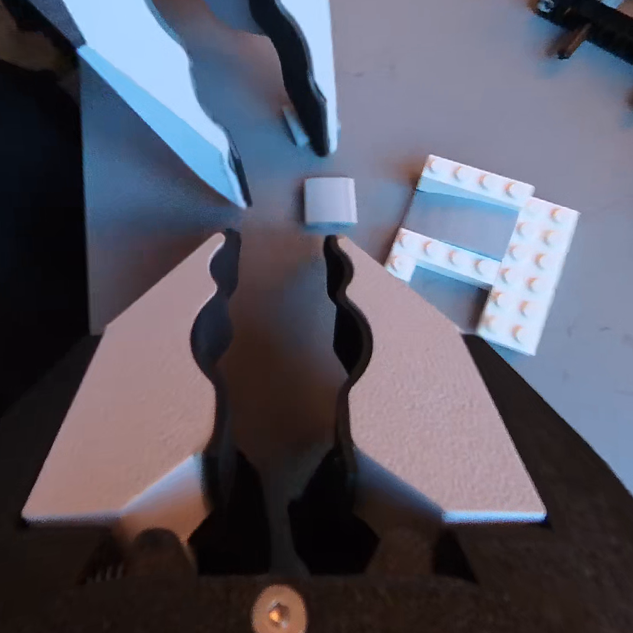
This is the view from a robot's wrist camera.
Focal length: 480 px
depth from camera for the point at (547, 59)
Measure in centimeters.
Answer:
17.0 cm
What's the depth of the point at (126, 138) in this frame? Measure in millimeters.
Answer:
170 mm
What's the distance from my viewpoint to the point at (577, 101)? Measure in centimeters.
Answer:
16.6 cm
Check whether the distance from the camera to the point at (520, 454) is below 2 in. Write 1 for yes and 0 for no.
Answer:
0
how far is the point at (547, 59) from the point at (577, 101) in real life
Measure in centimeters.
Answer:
2.0 cm
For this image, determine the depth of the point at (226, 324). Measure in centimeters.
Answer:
10.5 cm
